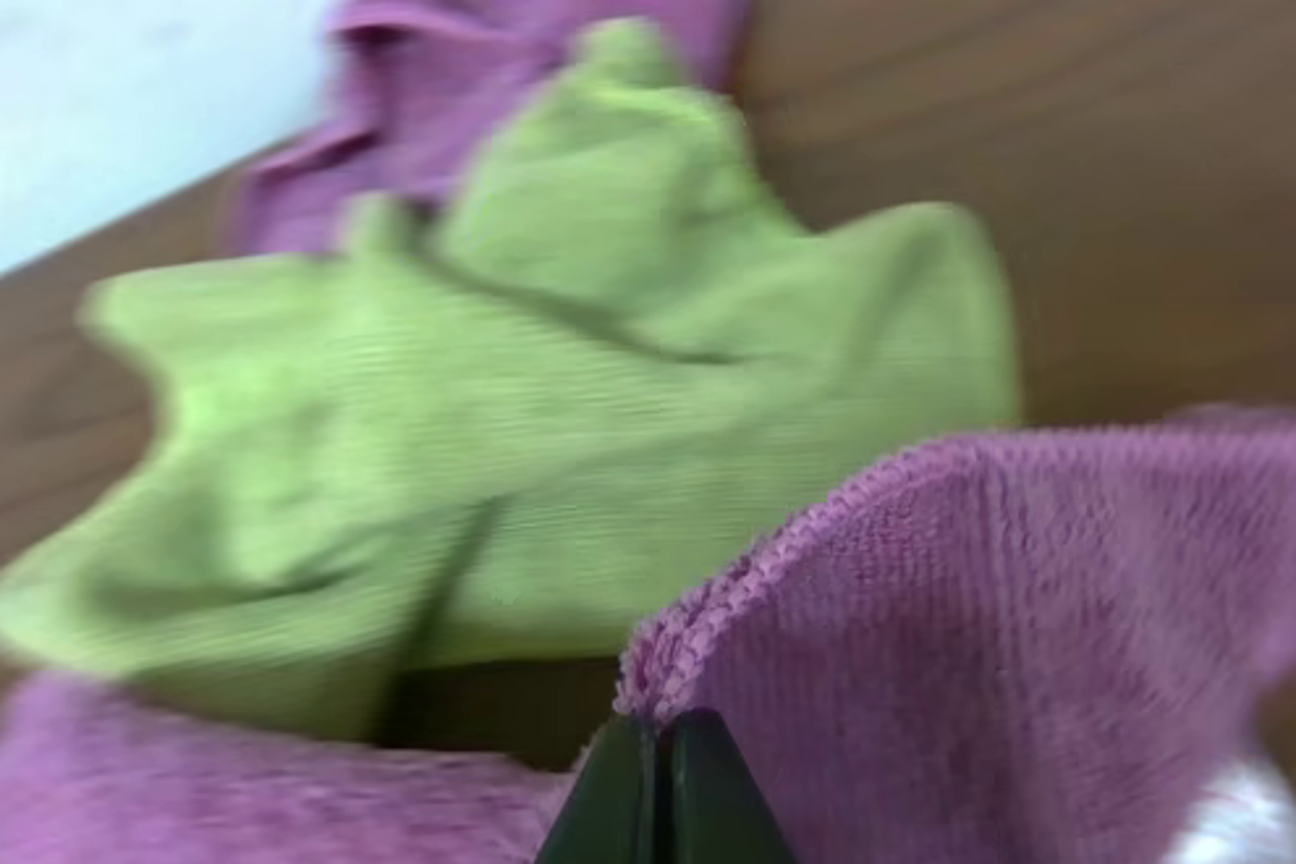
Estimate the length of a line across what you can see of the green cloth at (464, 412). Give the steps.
Actual size ≈ 21.4 cm
Edge pixels: (7, 651), (810, 233)
Apparent size = √((810 − 7)² + (651 − 233)²) = 905 px
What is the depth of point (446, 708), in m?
0.19
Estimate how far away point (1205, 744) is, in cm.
13.4
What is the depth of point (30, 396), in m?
0.30
